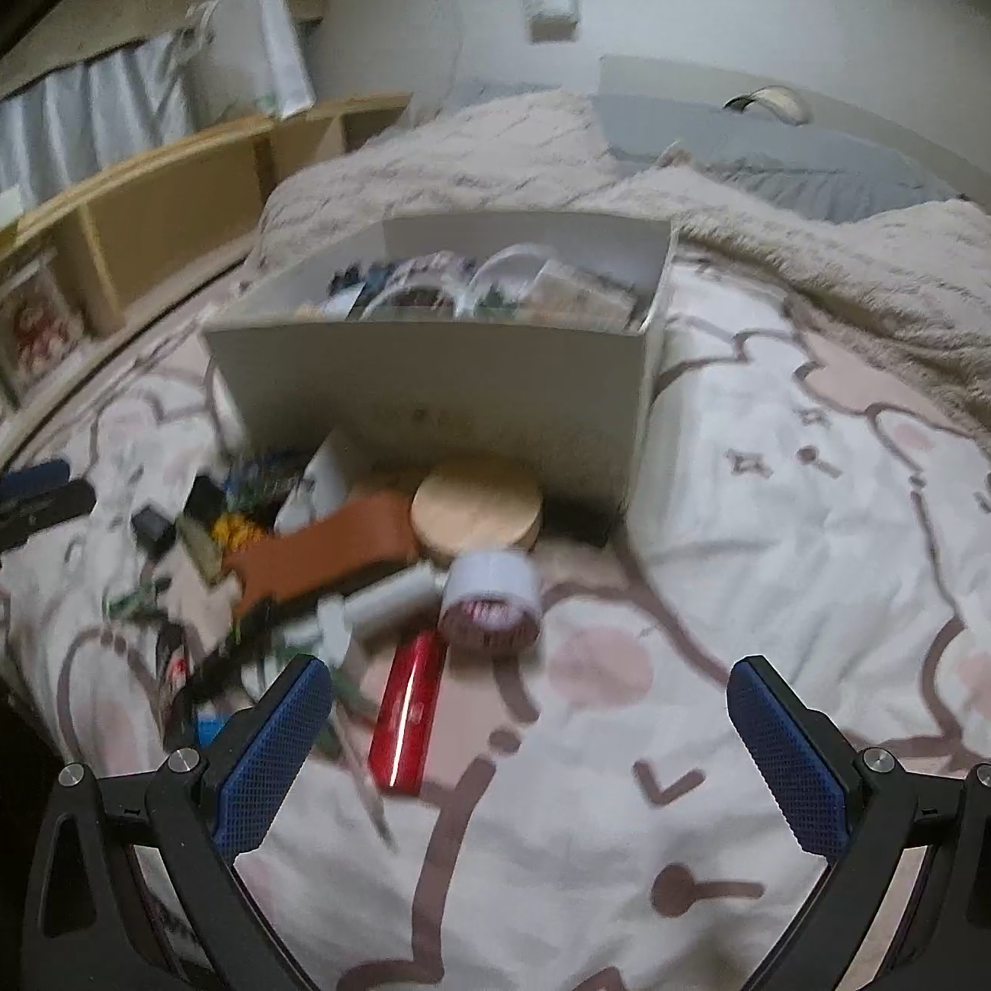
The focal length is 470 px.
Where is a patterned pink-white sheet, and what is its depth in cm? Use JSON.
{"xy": [593, 834], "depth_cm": 14.7}
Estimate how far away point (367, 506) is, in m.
0.233
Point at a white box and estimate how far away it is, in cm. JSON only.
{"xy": [559, 400], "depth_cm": 22.1}
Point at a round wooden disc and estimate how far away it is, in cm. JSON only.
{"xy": [474, 504], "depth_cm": 24.1}
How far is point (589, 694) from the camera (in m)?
0.193
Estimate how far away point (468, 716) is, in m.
0.188
